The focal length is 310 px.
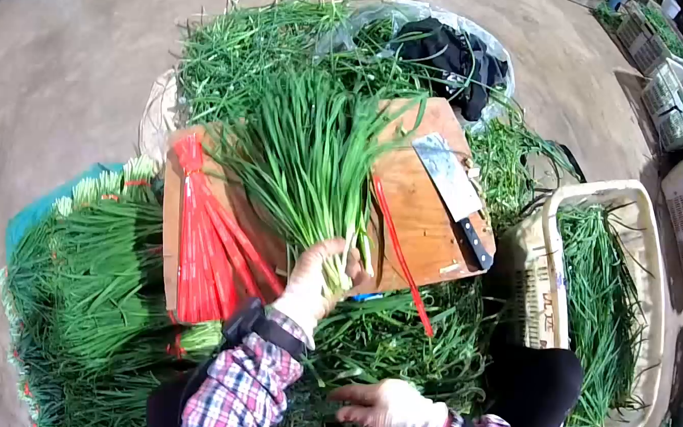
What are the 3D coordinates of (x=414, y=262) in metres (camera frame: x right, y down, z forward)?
(0.128, 0.084, 0.529)

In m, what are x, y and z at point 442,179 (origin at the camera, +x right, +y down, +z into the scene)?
(0.187, -0.063, 0.557)

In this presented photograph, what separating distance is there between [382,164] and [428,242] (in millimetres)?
160

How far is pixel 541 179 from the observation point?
2.889ft

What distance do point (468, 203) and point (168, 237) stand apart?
0.546 meters

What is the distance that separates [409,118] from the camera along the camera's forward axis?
592 millimetres

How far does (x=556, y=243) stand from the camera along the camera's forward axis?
464 mm

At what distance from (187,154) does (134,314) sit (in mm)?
376

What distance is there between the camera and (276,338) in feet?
1.125

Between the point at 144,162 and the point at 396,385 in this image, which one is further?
the point at 144,162

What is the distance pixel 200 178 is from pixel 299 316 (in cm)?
31.4

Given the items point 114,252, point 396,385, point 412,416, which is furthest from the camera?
point 114,252

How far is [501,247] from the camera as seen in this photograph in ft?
2.282

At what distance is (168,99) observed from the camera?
0.898 metres

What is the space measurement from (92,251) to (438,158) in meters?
0.805

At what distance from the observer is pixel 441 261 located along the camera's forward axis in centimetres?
52.4

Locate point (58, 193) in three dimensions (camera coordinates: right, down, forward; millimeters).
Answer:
(-987, -82, 765)

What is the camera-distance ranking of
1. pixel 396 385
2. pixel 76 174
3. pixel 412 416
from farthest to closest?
1. pixel 76 174
2. pixel 396 385
3. pixel 412 416

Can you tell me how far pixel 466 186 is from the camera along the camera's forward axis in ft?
1.822

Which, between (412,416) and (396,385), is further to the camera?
(396,385)

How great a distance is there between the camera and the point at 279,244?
1.712 feet

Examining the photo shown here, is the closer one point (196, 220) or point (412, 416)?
point (412, 416)

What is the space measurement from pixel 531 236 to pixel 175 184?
71.4cm
